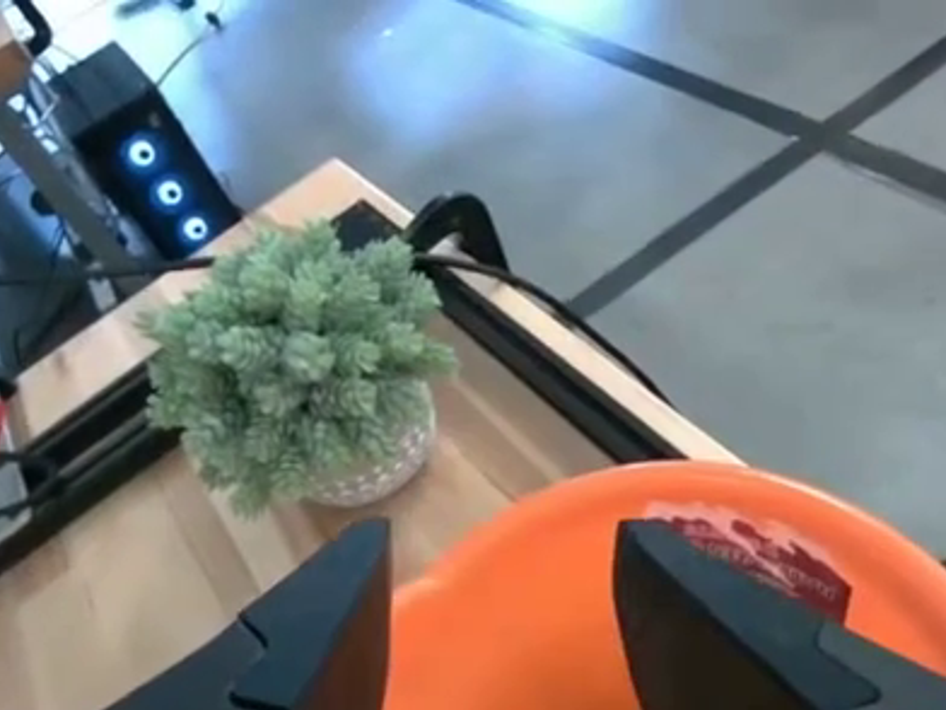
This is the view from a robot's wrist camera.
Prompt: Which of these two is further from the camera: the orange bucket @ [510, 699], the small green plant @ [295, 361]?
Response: The small green plant

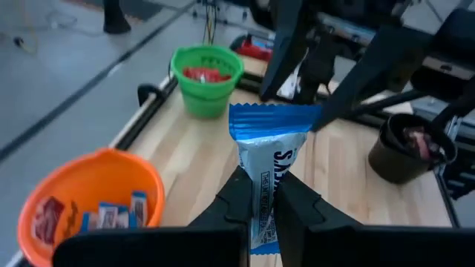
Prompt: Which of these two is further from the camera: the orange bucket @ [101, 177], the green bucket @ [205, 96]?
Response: The green bucket

